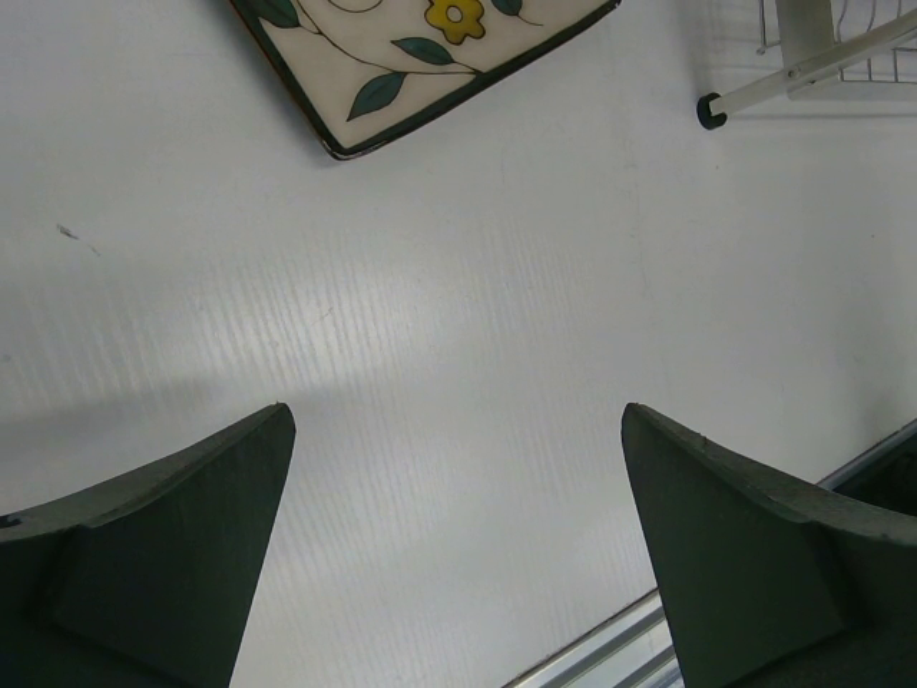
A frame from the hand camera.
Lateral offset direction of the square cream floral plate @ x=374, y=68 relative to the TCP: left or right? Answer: left
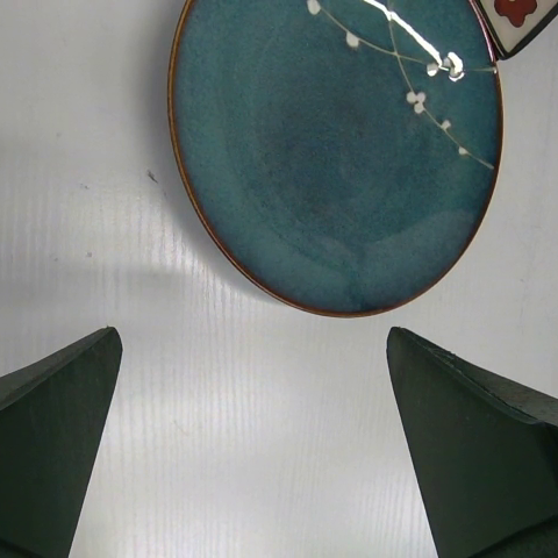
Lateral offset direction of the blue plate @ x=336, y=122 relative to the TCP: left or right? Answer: right
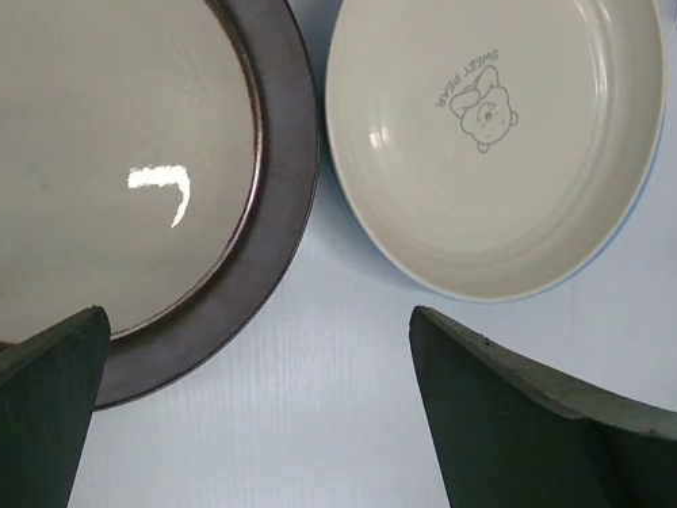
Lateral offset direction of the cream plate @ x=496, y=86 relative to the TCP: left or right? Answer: right
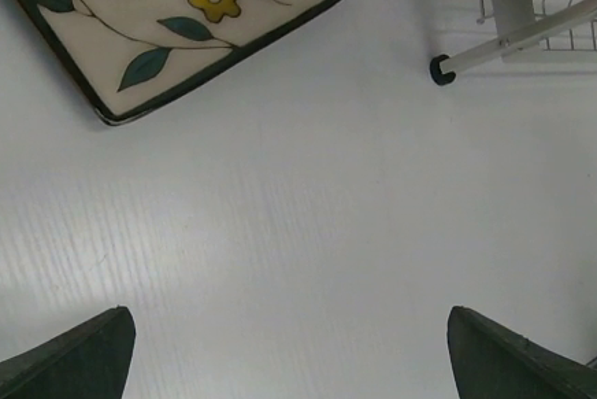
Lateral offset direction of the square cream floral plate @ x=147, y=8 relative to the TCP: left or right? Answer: left
